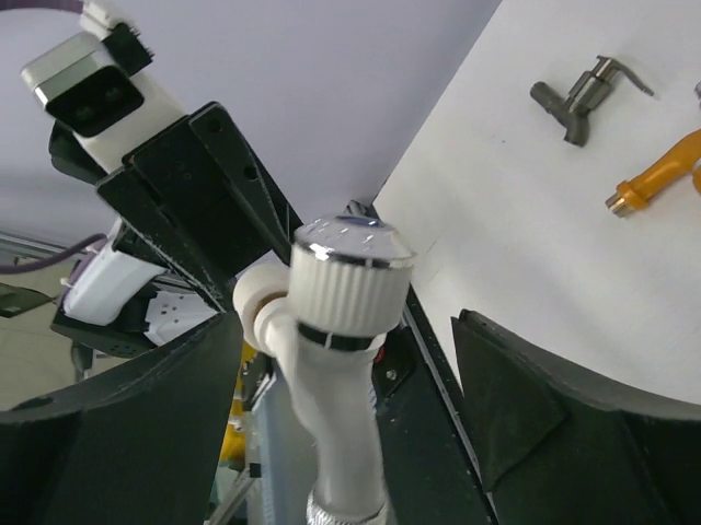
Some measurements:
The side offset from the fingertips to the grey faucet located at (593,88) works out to 23 cm right.
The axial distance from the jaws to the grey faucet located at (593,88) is 30 cm.
